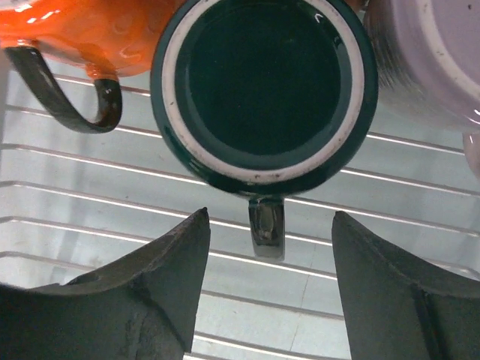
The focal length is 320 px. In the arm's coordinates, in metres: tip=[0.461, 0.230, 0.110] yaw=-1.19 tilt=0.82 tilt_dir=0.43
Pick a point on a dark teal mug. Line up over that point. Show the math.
Dark teal mug: pixel (265, 67)
Going straight down, the gripper lands at: (270, 216)
Error right in the picture ≈ 0.000 m
Error up in the picture ≈ 0.058 m
Picture right, in the arm's axes = (cos(yaw), sin(yaw)) = (cos(-1.19), sin(-1.19)) = (0.372, -0.928)
Picture up, in the arm's axes = (-sin(yaw), cos(yaw)) = (0.928, 0.372)
Move = error right × picture right + error up × picture up = 0.000 × (0.372, -0.928) + 0.058 × (0.928, 0.372) = (0.054, 0.022) m
Goal = tip + move = (0.461, 0.230) + (0.054, 0.022) = (0.515, 0.252) m
Distance to move = √(0.054² + 0.022²) = 0.058 m
Lined up already (within 0.02 m)? 0.058 ≥ 0.02, so no
